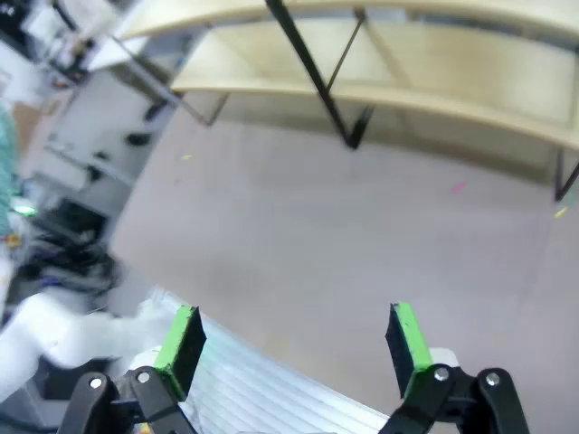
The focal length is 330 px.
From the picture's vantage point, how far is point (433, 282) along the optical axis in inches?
18.84

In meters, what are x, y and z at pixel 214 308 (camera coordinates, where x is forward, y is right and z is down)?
(0.635, -0.153, 0.176)

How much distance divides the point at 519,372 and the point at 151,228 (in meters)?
0.849

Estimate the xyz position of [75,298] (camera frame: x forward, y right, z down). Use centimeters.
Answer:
(185.0, -146.3, 52.3)

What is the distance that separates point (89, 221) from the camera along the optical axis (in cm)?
200.8

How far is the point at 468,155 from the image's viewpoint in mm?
520

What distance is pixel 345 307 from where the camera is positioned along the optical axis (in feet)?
1.732

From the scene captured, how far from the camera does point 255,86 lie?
56.9 centimetres

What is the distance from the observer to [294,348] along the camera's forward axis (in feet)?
1.771

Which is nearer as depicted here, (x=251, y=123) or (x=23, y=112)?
(x=251, y=123)

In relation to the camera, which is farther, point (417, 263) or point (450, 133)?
point (450, 133)

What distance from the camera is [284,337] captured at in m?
0.555

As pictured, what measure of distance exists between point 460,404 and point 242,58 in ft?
2.269

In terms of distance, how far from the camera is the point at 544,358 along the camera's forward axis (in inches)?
14.01

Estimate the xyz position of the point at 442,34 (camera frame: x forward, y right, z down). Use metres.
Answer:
(0.447, 0.259, -0.318)

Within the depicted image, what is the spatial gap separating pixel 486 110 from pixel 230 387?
0.775 metres

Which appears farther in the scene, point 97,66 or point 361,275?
point 97,66

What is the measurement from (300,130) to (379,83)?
26.0 centimetres

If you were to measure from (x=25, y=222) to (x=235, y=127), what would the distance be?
165.7 centimetres

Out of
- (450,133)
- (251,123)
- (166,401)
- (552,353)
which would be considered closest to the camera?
(166,401)

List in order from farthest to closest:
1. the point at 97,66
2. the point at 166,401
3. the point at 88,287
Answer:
the point at 88,287
the point at 97,66
the point at 166,401

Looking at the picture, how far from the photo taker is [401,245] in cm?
52.2

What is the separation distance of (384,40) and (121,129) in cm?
275.4
